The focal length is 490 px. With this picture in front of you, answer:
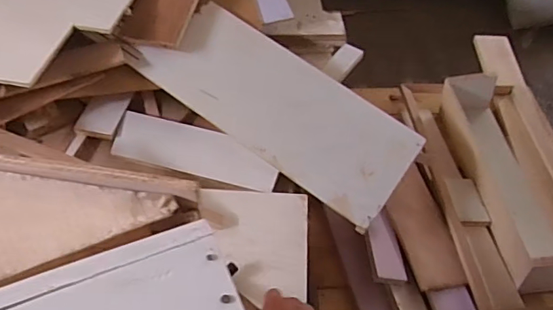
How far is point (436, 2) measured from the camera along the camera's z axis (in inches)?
89.35

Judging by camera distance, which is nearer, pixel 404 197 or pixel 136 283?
pixel 136 283

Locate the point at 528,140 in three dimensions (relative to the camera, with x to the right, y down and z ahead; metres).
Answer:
(0.595, -0.035, 1.153)

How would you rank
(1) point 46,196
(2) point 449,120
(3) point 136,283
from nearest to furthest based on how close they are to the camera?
(3) point 136,283
(1) point 46,196
(2) point 449,120

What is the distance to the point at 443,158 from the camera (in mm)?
1068

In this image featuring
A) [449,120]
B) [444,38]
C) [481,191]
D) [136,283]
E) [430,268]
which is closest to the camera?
[136,283]

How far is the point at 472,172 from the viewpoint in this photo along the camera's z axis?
104.4 cm

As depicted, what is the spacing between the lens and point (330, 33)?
111.9cm

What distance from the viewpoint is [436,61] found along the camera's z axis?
2321 millimetres

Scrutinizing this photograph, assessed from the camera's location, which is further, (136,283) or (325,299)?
(325,299)

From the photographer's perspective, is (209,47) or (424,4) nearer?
(209,47)

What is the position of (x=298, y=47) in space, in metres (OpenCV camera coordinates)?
(0.052, -0.254, 1.152)

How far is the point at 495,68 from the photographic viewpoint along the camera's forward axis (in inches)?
50.37

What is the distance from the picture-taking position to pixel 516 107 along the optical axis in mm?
1227

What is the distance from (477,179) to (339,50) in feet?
1.35

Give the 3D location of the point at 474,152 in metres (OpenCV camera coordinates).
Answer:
(0.425, -0.006, 1.048)

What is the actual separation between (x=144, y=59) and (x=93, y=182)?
698 mm

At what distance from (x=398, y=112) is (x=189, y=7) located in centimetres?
55.3

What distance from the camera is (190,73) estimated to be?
3.182 feet

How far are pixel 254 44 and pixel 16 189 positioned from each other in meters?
0.76

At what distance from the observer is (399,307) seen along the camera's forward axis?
888 millimetres

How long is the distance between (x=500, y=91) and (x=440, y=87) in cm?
18.6

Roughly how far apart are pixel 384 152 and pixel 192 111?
380 mm
